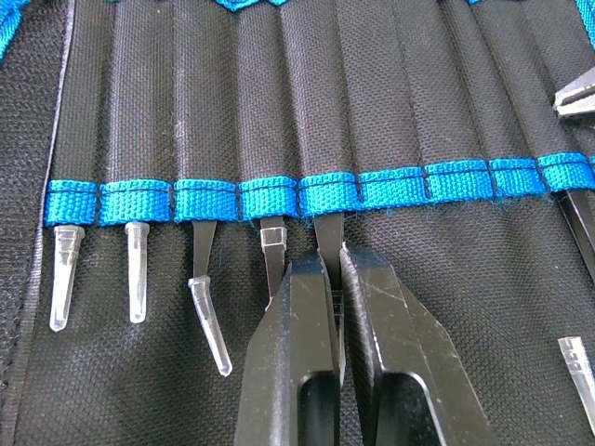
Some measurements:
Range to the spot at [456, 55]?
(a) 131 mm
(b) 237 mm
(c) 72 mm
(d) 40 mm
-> (a) 131 mm
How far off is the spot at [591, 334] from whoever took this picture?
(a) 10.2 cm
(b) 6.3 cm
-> (a) 10.2 cm
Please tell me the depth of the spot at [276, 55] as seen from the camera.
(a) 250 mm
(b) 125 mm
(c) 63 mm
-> (b) 125 mm
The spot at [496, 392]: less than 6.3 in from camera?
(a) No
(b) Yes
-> (b) Yes
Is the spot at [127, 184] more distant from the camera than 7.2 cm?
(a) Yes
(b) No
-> (a) Yes
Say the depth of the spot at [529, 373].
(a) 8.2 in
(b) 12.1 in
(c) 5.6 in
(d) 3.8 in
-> (d) 3.8 in
